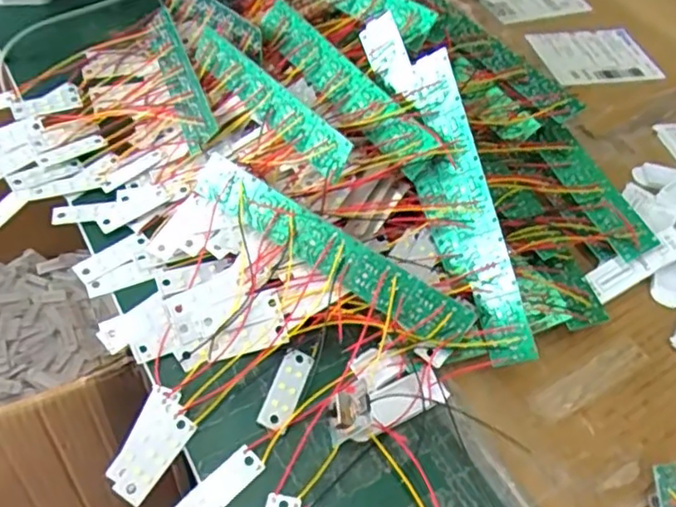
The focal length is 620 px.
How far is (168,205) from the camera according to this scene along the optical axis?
1.298 feet

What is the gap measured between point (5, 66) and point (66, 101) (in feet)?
0.17

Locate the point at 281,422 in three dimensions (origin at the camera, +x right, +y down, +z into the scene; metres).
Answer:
(-0.029, 0.088, 0.323)

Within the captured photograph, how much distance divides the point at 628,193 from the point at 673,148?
0.08m

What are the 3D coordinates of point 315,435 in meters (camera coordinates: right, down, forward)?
(-0.012, 0.094, 0.318)

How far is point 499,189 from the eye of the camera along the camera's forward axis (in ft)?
1.23

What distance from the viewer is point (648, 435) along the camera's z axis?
1.095 feet

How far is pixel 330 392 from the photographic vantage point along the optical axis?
32.4cm

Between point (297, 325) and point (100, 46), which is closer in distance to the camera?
point (297, 325)

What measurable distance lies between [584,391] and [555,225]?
0.318 feet

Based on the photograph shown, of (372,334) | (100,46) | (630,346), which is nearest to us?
(372,334)

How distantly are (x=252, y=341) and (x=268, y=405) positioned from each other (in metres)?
0.04

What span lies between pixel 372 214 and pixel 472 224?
5.6 cm

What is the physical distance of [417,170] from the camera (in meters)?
0.35

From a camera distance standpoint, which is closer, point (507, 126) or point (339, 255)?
point (339, 255)

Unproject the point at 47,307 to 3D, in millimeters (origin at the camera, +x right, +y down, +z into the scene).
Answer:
(-529, 98, 1128)

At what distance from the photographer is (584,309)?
1.170 feet

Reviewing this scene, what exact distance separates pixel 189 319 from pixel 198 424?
58mm

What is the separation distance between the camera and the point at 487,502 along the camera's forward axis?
30.9 cm

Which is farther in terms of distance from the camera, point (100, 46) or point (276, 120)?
point (100, 46)

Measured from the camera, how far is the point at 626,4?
0.59m

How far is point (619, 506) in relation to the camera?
31.1cm

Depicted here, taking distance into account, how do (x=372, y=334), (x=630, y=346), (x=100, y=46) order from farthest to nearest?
(x=100, y=46)
(x=630, y=346)
(x=372, y=334)
